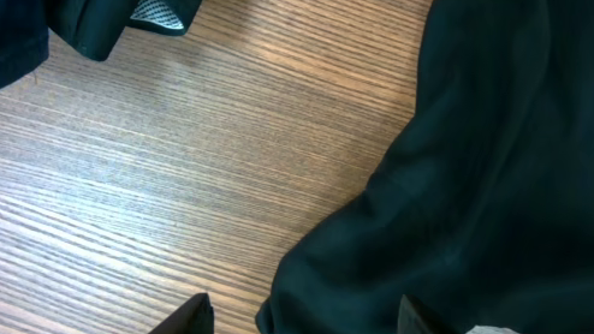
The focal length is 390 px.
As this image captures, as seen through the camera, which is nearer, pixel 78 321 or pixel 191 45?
pixel 191 45

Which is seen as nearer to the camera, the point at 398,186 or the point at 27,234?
the point at 398,186

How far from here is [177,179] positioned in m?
0.23

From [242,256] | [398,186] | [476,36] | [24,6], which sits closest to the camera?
[24,6]

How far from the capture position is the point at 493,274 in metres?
0.22

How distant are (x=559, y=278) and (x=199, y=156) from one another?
0.22 m

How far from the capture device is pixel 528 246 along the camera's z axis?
0.716 ft

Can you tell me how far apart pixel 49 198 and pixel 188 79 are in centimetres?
11.2

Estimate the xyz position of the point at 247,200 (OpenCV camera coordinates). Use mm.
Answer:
(-29, 19, 228)

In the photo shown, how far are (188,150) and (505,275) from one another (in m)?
0.20

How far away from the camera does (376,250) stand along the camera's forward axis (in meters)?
0.22

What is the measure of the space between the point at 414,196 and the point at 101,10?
0.17m

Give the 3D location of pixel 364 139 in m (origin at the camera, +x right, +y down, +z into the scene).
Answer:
(0.038, -0.015, 0.215)

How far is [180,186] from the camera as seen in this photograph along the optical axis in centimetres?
22.7

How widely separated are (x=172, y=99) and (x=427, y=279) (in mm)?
175

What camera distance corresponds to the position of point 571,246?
21.7 cm

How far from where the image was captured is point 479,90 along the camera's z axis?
19.6 cm

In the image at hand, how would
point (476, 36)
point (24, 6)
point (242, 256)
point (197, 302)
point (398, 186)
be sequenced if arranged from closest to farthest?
point (197, 302)
point (24, 6)
point (476, 36)
point (398, 186)
point (242, 256)

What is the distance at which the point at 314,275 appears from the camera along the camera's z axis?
8.90 inches

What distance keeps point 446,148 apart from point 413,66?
4.6cm

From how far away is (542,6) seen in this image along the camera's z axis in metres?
0.18

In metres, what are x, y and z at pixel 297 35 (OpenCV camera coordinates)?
(0.000, -0.067, 0.200)

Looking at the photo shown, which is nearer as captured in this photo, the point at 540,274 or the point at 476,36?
the point at 476,36
